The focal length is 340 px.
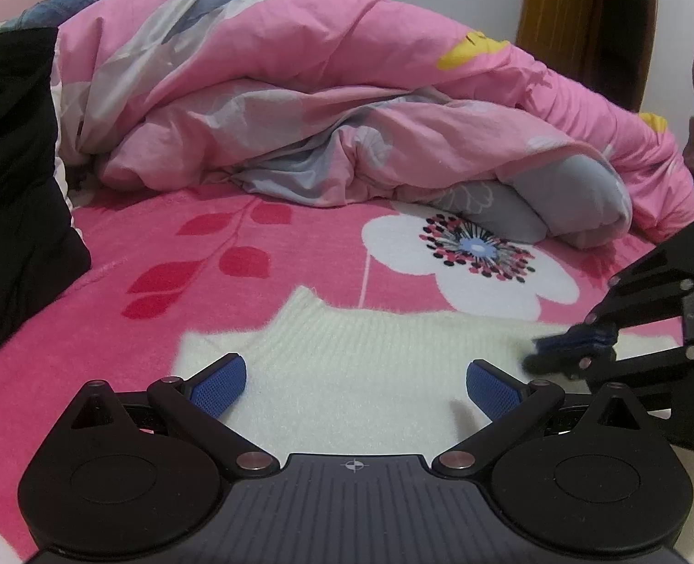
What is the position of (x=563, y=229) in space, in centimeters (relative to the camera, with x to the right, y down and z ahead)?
(27.4, -6.6, 37.2)

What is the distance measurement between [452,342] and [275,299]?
0.129 metres

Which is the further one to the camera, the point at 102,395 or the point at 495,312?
the point at 495,312

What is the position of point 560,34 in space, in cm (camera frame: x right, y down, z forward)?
(141.4, -166.0, 150.8)

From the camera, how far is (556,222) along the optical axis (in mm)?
367

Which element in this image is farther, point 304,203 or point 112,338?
point 304,203

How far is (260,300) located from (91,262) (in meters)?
0.164

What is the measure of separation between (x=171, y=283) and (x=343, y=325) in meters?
0.142

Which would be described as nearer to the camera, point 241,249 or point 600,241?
point 241,249

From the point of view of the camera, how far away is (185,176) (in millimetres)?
340

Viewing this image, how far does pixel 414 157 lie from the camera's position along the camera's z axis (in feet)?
1.147

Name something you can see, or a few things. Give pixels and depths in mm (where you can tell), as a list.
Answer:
- black garment (20, 185)
- wooden board (584, 25)
- white knit sweater (346, 327): 191 mm
- pink flowered blanket (170, 253): 269 mm

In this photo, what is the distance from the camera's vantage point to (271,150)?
1.171ft

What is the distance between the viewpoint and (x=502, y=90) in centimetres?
37.6

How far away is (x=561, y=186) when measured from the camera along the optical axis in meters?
0.331

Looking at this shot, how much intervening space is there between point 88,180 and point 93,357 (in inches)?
12.35

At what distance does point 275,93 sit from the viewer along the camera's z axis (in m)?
0.313

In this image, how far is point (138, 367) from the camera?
0.168 metres
